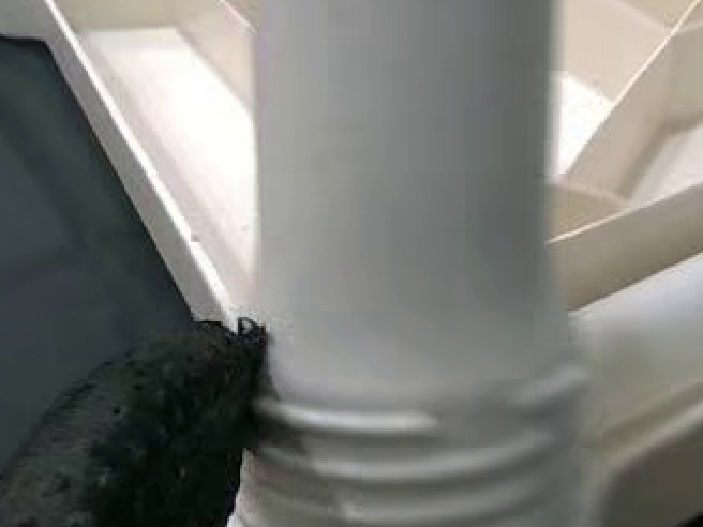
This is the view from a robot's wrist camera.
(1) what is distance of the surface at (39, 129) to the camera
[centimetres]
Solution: about 33.5 cm
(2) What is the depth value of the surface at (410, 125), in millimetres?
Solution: about 88 mm
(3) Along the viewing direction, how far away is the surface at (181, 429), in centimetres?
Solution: about 7.9 cm
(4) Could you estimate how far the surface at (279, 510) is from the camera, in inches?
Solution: about 4.1 in
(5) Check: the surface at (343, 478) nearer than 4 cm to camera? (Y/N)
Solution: N
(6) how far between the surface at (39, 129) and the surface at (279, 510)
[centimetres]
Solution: about 26.4 cm
